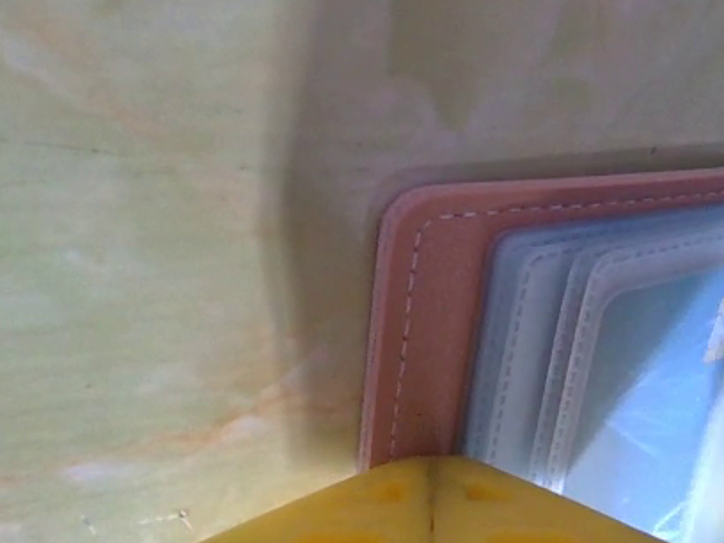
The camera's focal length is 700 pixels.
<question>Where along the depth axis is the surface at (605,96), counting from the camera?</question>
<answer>8.2 centimeters</answer>
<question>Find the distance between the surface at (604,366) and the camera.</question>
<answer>8.9 centimeters</answer>
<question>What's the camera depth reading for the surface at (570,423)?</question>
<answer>9.1 centimeters</answer>
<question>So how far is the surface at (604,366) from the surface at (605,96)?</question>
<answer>3.4 centimeters</answer>
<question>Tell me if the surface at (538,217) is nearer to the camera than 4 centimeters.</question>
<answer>nope</answer>
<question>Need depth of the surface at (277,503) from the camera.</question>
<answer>8.9 centimeters</answer>
